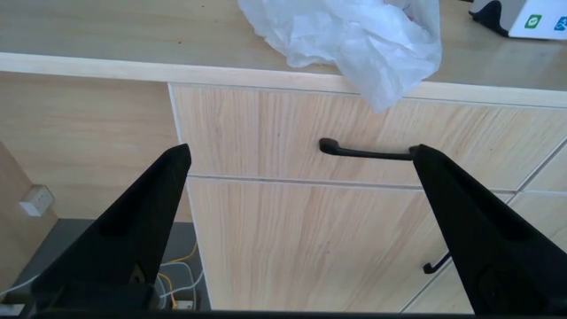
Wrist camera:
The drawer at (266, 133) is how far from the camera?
Roughly 13.5 inches from the viewpoint.

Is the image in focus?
Mostly, slightly soft

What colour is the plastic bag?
Translucent white

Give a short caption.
Gripper facing a wooden cabinet

